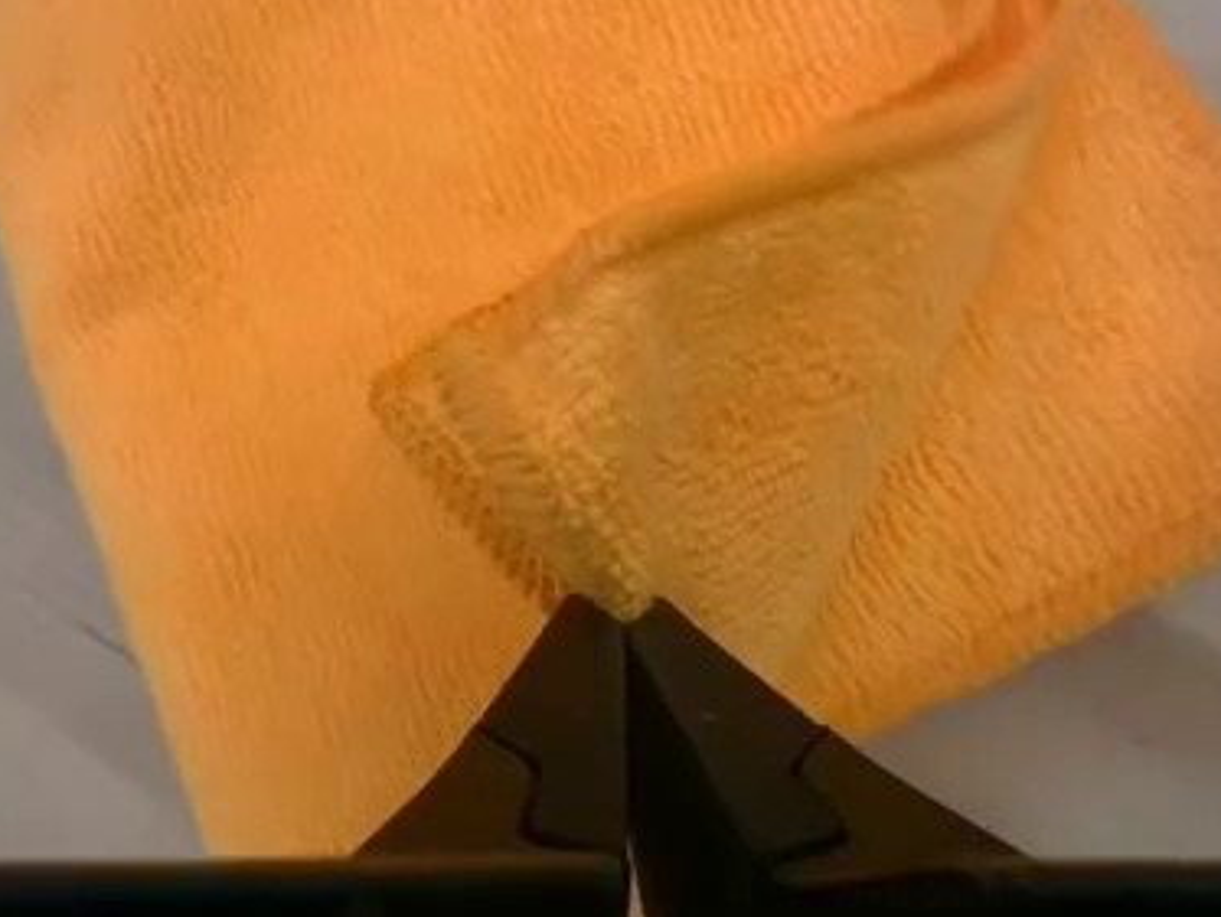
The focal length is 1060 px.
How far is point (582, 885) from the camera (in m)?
0.036
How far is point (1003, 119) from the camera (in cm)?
12.2
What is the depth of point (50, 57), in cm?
15.9
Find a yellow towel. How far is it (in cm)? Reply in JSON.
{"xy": [648, 233], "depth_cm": 12.0}
